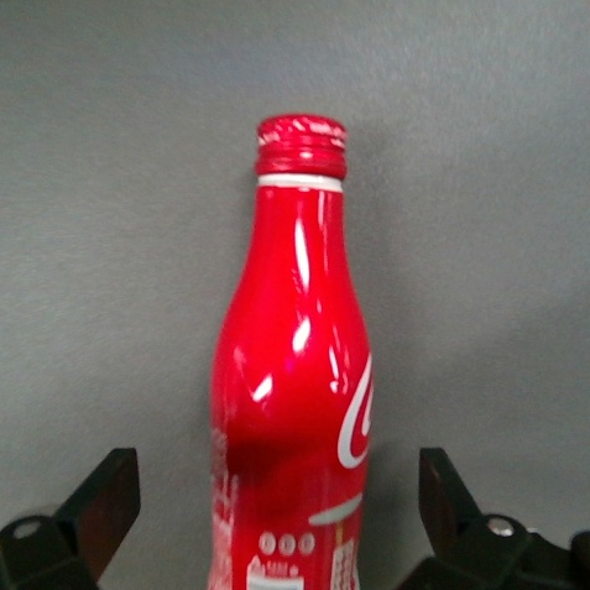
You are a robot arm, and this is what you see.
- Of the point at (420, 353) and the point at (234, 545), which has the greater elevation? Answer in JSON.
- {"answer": "point at (234, 545)"}
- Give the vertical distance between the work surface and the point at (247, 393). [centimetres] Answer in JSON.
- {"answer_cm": 4.5}
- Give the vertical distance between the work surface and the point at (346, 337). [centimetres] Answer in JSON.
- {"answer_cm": 3.8}
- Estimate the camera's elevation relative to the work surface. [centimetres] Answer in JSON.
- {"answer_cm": 17.5}
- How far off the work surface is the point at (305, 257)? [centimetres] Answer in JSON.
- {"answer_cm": 3.7}
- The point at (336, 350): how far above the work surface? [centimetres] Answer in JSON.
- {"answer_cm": 4.2}
